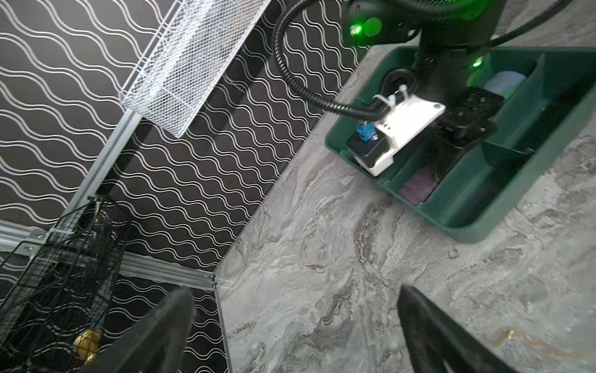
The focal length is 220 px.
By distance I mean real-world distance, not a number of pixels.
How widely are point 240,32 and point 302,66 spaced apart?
0.827ft

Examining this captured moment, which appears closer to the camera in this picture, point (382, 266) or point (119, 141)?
point (382, 266)

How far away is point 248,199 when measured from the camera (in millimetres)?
710

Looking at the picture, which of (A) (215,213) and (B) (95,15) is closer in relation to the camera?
(B) (95,15)

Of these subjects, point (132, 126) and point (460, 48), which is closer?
point (460, 48)

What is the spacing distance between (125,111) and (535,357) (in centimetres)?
74.6

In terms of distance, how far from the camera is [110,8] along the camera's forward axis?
0.414m

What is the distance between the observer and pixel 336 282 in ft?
1.363

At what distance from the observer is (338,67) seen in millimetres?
658

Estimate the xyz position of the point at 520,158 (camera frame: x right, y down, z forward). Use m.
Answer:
(0.268, -0.032, 0.268)

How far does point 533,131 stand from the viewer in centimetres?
29.5

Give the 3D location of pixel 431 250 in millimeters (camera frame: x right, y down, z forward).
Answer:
(196, 86, 332)

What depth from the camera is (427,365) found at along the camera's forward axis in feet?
0.272

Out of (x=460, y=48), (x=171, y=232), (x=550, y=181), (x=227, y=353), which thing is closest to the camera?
(x=460, y=48)

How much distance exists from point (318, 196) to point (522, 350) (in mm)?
379

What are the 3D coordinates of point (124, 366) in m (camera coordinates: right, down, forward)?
(-0.048, 0.046, 0.063)

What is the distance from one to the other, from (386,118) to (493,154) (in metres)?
0.191

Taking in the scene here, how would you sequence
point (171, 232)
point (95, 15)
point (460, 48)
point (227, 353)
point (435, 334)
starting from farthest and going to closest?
1. point (171, 232)
2. point (227, 353)
3. point (95, 15)
4. point (460, 48)
5. point (435, 334)

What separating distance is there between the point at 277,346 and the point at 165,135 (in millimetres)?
512

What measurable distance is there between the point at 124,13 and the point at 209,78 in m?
0.222

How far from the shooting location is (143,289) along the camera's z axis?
594 millimetres

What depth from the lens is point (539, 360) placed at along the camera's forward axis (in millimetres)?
231

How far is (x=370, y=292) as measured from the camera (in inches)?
14.49
